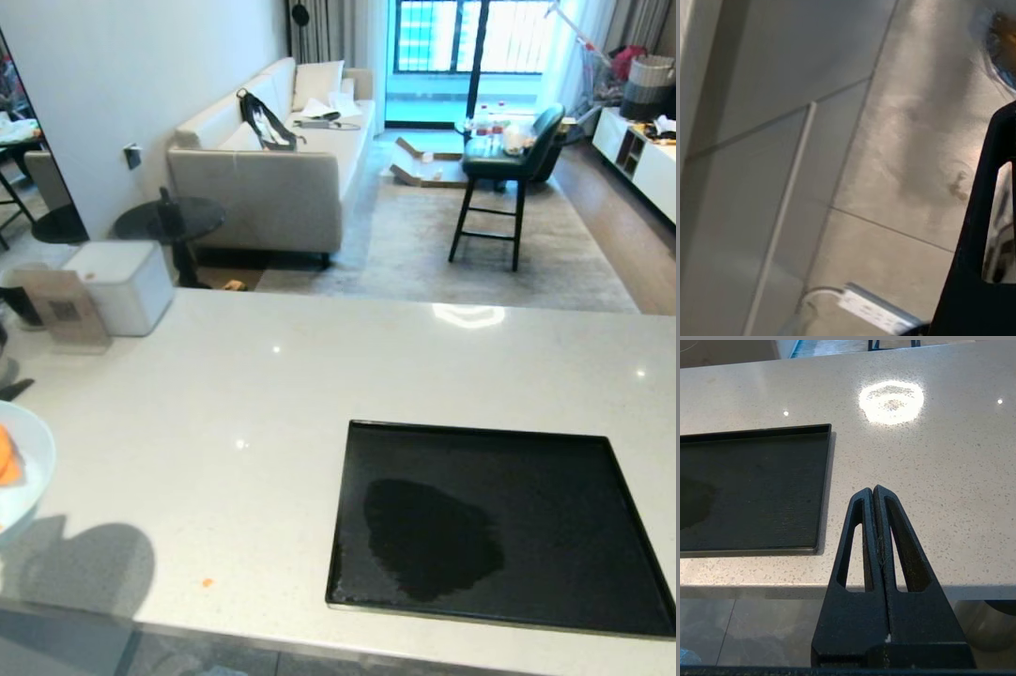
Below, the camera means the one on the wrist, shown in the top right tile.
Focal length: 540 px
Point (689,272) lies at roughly 65.8 centimetres from the camera.
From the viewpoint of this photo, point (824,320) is 147.9 centimetres away.
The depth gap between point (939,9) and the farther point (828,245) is 25.5 centimetres.
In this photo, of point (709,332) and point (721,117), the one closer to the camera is point (721,117).
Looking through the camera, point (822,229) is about 129.5 centimetres away.
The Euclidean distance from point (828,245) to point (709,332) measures 62.2 centimetres.
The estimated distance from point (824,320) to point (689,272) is 87.6 centimetres.
